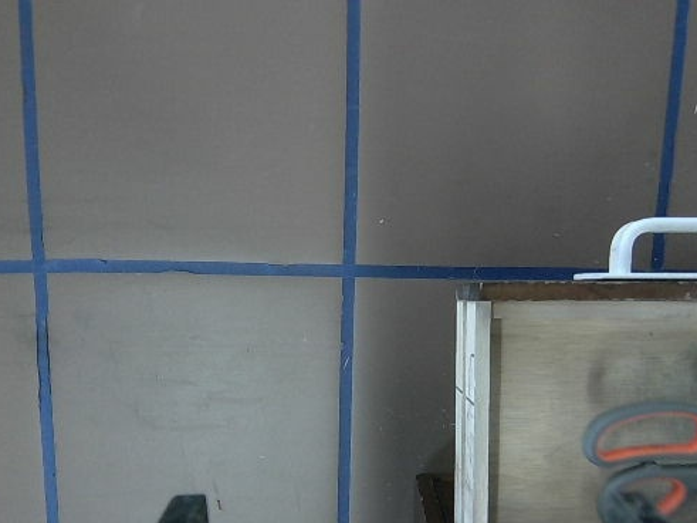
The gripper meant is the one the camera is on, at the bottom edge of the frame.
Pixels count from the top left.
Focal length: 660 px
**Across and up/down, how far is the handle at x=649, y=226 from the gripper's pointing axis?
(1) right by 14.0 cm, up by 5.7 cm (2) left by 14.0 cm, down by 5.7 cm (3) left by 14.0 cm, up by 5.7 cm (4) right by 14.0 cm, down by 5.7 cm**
(1)

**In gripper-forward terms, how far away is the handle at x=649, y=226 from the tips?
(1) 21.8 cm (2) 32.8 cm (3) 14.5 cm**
(1)

